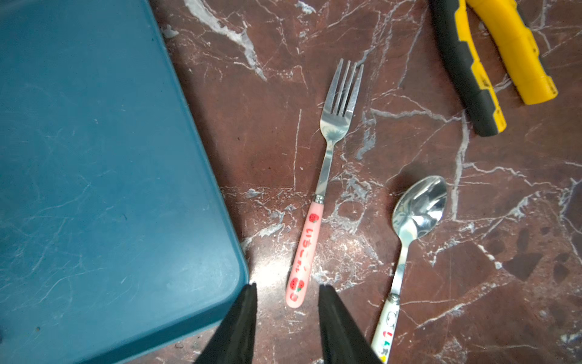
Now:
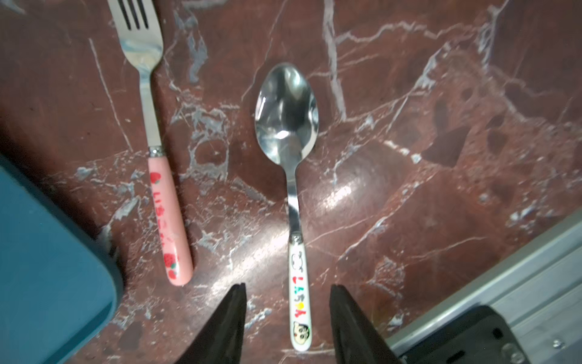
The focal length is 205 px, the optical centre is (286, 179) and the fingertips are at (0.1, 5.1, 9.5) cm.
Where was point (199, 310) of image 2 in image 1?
[289, 334]
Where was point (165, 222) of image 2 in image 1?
[307, 253]
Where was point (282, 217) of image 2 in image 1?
[384, 276]
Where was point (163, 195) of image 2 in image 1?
[314, 233]
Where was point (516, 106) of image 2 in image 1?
[578, 251]
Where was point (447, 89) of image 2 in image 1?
[532, 222]
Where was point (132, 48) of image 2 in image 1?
[328, 125]
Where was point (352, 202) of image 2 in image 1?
[442, 283]
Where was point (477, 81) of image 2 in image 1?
[554, 224]
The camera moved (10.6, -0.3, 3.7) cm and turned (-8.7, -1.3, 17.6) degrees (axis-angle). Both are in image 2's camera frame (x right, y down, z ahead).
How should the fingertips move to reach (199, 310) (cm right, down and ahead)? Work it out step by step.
Match in image 1: (289, 334)
Lens distortion: small
Without the rotation = (289, 334) rotated by (8.7, 1.3, -17.6) degrees = (331, 283)
Shift in x = 331 - 199 = 132 px
Pixels from centre = 331 - 286 = 45 px
Depth = (focal length × move right - pixels from centre × move ahead) / shift = (205 × 10.6 - 45 × 3.7) / 132 = (2173 - 166.5) / 132 = 2006.5 / 132 = 15.2 cm
Right of the camera ≈ -6.5 cm
Down from the camera ≈ 9.1 cm
Offset = (right, down, depth) - fingertips = (-6.5, 9.1, 15.2) - (0.1, 5.1, 9.5) = (-6.6, 4.0, 5.7) cm
Would closing now pinch that exact spot? no
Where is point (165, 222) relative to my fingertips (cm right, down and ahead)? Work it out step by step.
Match in image 1: (307, 253)
Lens distortion: small
Without the rotation = (307, 253) rotated by (8.7, 1.3, -17.6) degrees = (327, 210)
Shift in x = 327 - 165 = 162 px
Pixels from centre = 327 - 286 = 41 px
Depth = (focal length × move right - pixels from centre × move ahead) / shift = (205 × 10.6 - 41 × 3.7) / 162 = (2173 - 151.7) / 162 = 2021.3 / 162 = 12.5 cm
Right of the camera = (x - centre x) × depth / focal length = (165 - 286) × 12.5 / 205 = -7.4 cm
Down from the camera = (y - centre y) × depth / focal length = (222 - 179) × 12.5 / 205 = 2.6 cm
Offset = (right, down, depth) - fingertips = (-7.4, 2.6, 12.5) - (0.1, 5.1, 9.5) = (-7.5, -2.5, 3.0) cm
Would closing now pinch that exact spot? no
